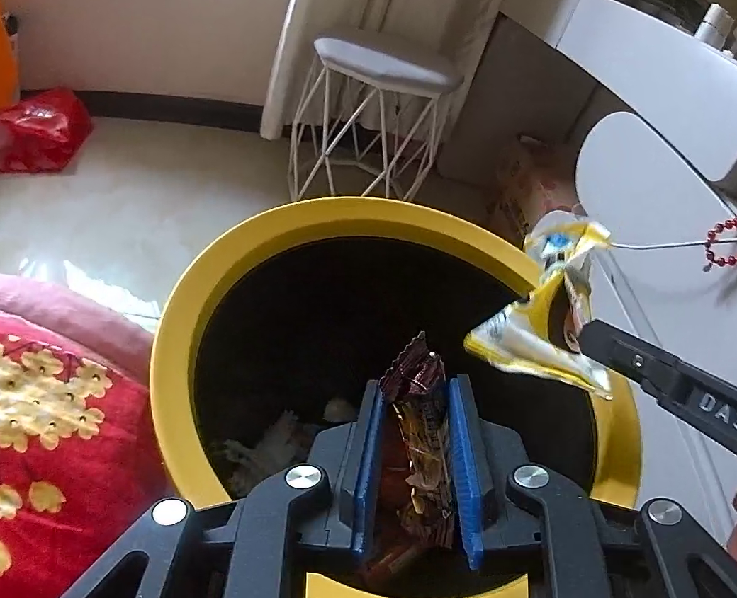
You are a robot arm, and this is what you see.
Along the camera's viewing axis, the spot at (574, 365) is 19.8 cm out.
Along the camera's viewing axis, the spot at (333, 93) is 95.2 cm out.
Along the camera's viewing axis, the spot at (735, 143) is 31.5 cm out.
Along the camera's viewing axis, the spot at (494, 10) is 94.4 cm out.
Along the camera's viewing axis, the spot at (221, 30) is 104.2 cm out.
